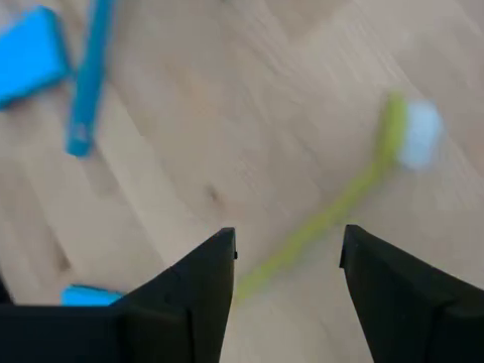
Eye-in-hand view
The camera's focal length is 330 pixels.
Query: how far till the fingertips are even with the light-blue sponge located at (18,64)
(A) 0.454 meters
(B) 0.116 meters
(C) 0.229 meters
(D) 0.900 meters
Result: (C)
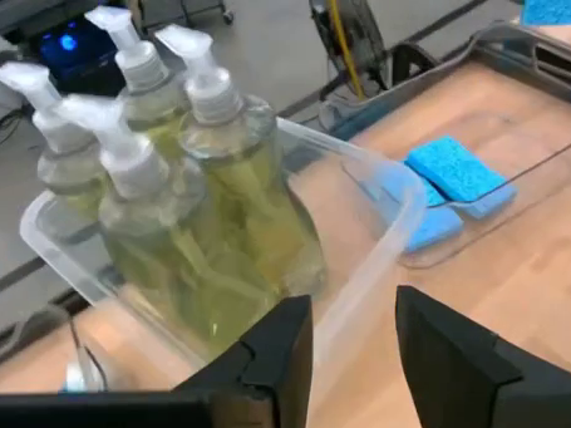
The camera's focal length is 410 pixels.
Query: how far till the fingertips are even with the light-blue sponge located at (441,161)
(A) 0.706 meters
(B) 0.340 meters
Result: (B)
